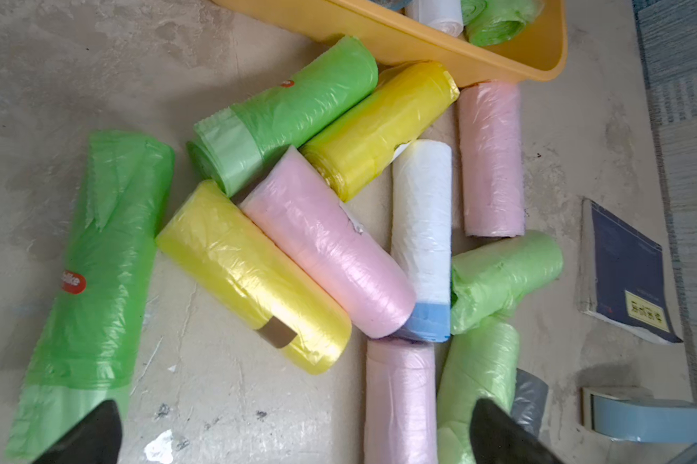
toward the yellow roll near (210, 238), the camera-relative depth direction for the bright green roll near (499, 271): closer
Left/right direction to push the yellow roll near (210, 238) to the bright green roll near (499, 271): right.
